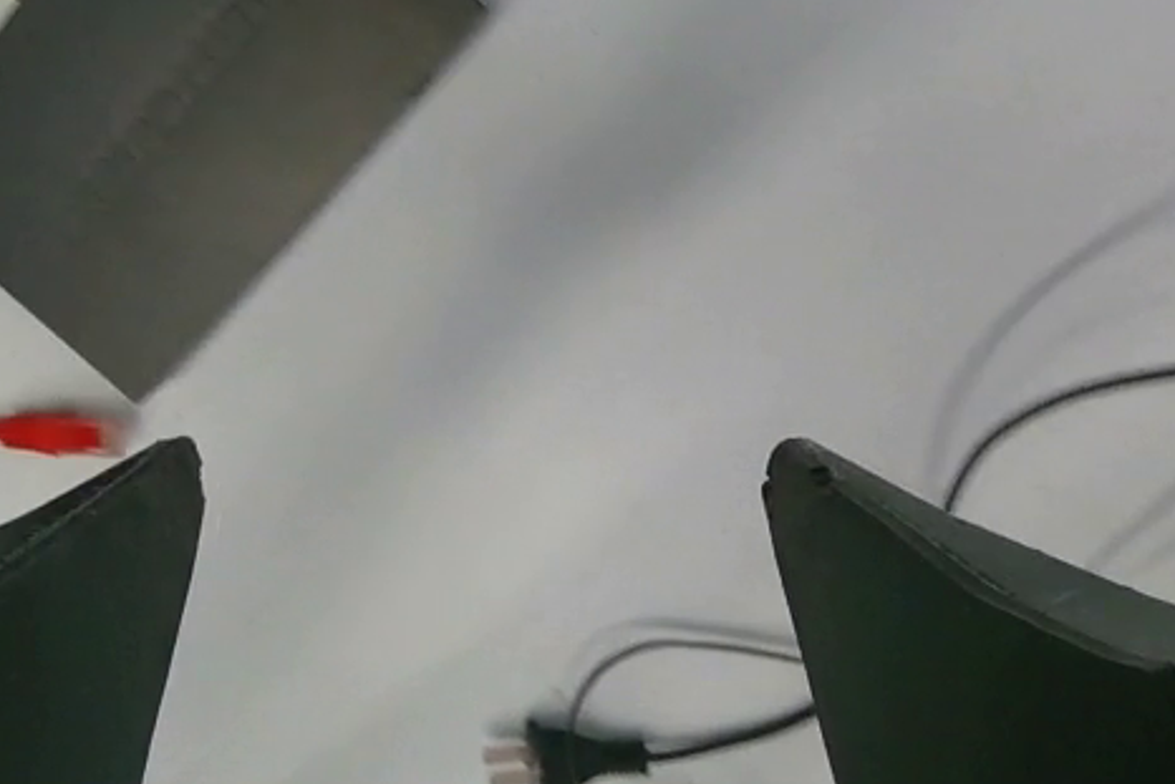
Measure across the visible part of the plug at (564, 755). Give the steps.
Physical size ≈ 5.3 cm
Edge pixels: (490, 782), (625, 734)
Size in pixels = √((625 − 490)² + (782 − 734)²) = 143 px
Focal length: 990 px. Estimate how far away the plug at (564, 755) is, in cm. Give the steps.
Distance = focal length × physical size ÷ size in pixels = 990 × 5.3 ÷ 143 = 36.7 cm
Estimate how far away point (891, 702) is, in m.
0.103
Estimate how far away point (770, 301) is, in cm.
30.7
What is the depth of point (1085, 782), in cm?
6.9
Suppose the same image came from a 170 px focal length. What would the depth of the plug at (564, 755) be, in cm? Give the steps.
Distance = focal length × physical size ÷ size in pixels = 170 × 5.3 ÷ 143 = 6.3 cm
